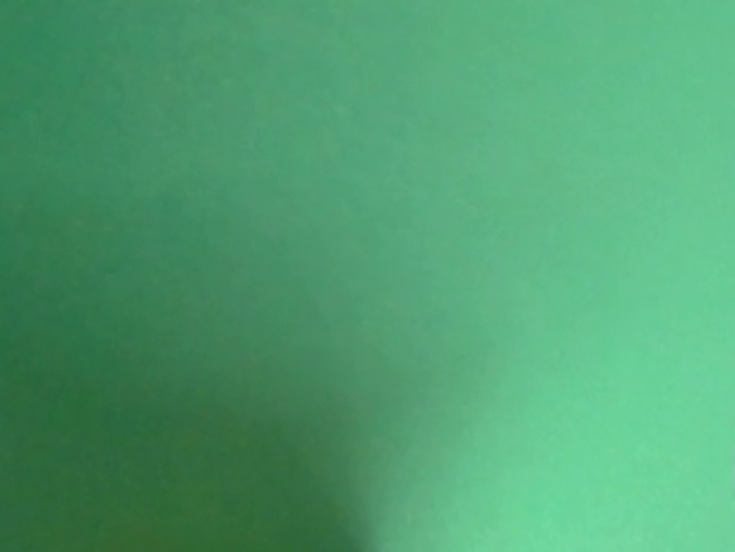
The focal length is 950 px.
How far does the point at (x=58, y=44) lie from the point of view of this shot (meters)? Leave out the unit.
0.07
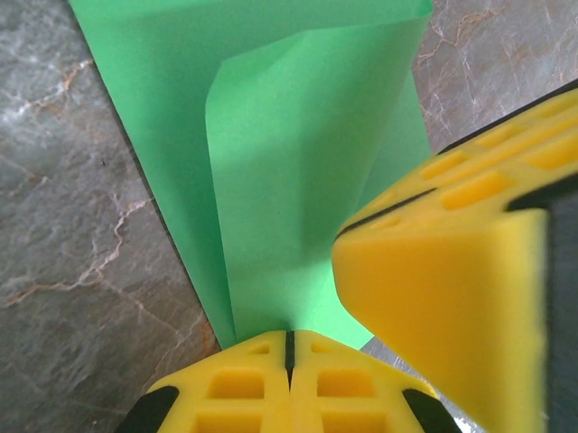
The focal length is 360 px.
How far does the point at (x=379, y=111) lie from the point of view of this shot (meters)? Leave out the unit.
0.11
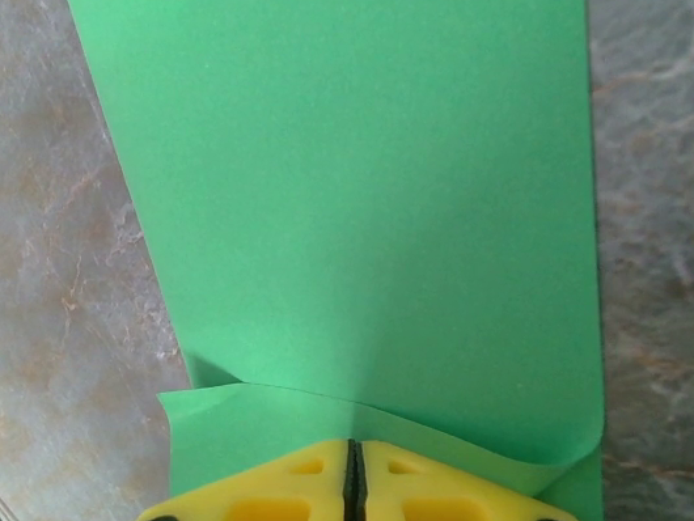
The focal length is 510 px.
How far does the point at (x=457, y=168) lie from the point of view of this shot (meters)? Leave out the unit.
0.06
